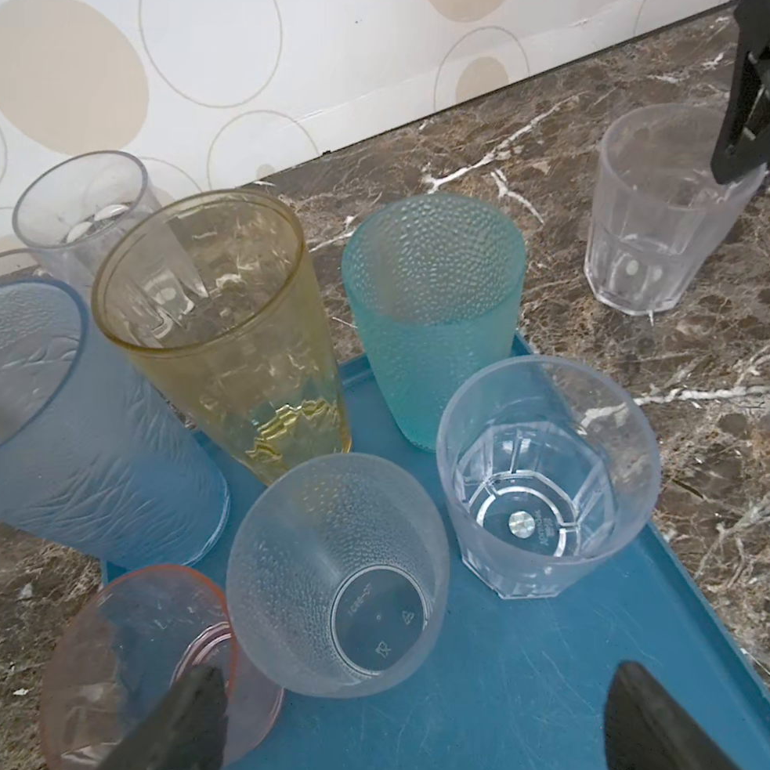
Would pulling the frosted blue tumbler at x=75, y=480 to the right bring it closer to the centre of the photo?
yes

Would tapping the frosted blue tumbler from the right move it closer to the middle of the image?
no

